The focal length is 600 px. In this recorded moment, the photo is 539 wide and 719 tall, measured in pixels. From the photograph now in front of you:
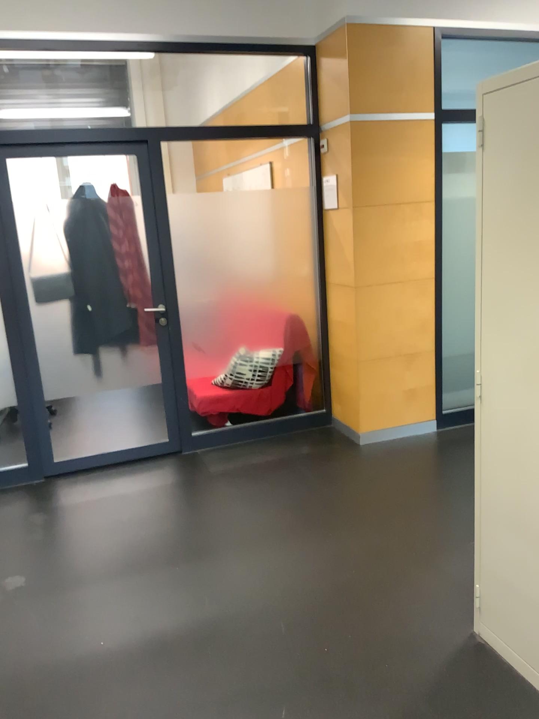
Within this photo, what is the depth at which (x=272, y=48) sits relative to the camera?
3934 millimetres

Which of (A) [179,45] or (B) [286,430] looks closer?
(A) [179,45]

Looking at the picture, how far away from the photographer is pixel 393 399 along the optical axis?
13.6 feet

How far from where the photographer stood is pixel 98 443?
4090 mm

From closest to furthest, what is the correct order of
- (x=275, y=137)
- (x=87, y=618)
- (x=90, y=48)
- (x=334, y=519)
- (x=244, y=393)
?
1. (x=87, y=618)
2. (x=334, y=519)
3. (x=90, y=48)
4. (x=275, y=137)
5. (x=244, y=393)

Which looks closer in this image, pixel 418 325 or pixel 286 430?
pixel 418 325

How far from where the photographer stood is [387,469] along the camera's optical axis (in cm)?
369

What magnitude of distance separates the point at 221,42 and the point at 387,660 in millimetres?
3553

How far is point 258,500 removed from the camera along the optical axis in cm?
338

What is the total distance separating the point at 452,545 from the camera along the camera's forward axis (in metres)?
2.80

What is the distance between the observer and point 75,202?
370cm

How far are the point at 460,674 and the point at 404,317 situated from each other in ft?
8.02

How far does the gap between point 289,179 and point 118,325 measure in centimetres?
169

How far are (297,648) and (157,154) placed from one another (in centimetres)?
295

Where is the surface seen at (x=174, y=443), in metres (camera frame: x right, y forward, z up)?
(-0.65, 4.15, -0.64)

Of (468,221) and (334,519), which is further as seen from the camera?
(468,221)

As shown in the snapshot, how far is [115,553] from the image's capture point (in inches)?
115

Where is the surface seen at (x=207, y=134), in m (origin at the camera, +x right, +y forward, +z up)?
(-0.39, 3.84, 1.38)

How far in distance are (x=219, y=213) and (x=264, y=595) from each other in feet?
8.12

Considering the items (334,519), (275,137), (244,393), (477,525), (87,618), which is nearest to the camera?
(477,525)

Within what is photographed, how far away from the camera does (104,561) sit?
2852 mm

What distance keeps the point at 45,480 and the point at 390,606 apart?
2409 mm

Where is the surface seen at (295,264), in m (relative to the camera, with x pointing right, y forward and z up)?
(0.19, 4.24, 0.62)
